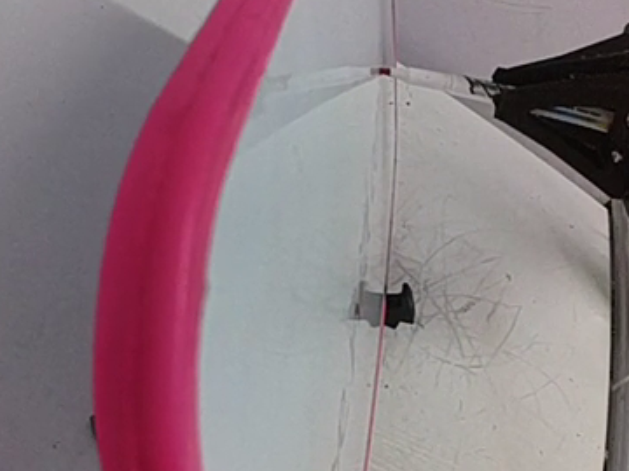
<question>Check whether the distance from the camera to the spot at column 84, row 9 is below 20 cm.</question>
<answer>No.</answer>
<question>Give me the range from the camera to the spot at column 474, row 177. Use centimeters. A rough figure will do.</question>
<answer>Approximately 58 cm.</answer>
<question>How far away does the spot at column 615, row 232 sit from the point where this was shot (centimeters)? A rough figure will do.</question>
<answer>Approximately 65 cm.</answer>
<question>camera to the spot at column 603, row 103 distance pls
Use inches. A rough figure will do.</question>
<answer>Approximately 10 in.</answer>
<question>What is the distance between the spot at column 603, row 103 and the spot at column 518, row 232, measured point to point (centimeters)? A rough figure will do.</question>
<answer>About 32 cm apart.</answer>
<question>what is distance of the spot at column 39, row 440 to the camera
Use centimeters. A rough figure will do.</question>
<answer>Maybe 27 cm.</answer>
